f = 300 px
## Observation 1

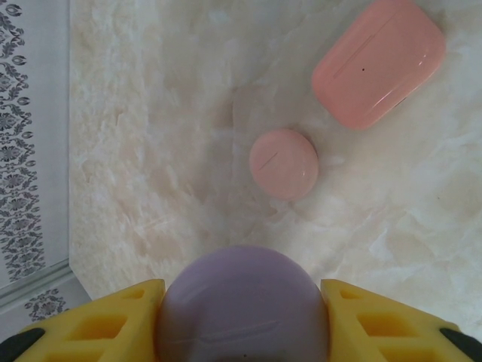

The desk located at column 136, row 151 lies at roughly 13.3 inches from the camera.
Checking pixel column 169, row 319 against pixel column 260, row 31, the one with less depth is pixel column 169, row 319.
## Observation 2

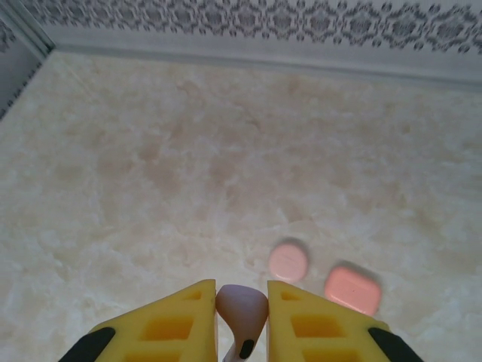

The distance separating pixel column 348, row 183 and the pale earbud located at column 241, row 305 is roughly 14.0 inches.
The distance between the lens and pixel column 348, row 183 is 16.1 inches.
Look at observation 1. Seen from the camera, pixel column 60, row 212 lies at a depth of 24.0 inches.
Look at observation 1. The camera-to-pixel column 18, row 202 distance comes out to 20.5 inches.
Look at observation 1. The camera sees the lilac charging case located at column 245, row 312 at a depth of 3.0 inches.
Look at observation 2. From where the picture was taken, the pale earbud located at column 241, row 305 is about 3.4 inches away.
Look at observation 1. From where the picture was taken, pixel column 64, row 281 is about 28.9 inches away.
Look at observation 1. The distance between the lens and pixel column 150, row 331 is 3.0 inches.
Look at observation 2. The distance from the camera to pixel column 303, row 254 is 14.2 inches.
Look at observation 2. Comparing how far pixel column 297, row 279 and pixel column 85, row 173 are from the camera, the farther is pixel column 85, row 173.
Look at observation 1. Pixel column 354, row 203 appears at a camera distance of 7.4 inches.
